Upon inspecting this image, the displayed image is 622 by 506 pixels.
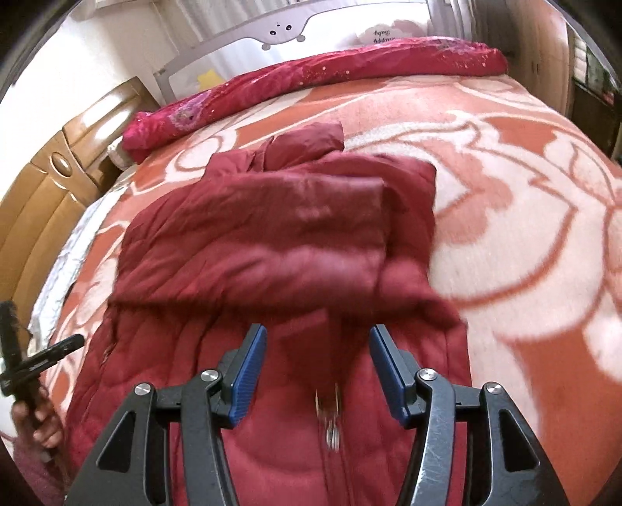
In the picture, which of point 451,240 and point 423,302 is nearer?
point 423,302

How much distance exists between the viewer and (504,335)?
14.7 cm

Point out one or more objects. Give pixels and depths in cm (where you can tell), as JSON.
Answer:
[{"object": "grey bed rail", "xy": [271, 35]}, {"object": "wooden headboard", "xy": [42, 194]}, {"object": "rolled magenta quilt", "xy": [311, 70], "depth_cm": 61.4}]

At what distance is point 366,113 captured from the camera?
1.388 ft

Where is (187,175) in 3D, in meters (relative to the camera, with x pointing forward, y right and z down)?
(0.503, -0.312, -0.223)

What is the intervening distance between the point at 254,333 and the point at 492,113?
1.947ft

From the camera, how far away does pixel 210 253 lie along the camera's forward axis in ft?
0.646

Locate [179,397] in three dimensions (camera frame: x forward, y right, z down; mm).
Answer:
(64, -47, 46)

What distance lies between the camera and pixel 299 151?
0.304 metres

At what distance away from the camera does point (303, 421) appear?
137 mm

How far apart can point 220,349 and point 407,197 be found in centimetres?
20.5

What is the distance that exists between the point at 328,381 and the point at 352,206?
12.9cm

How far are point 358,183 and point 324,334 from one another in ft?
0.398

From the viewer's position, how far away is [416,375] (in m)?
0.074

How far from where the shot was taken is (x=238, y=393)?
70 mm

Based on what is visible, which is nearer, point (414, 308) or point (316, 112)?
point (414, 308)

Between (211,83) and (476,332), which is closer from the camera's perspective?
(476,332)

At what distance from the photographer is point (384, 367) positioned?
0.288ft
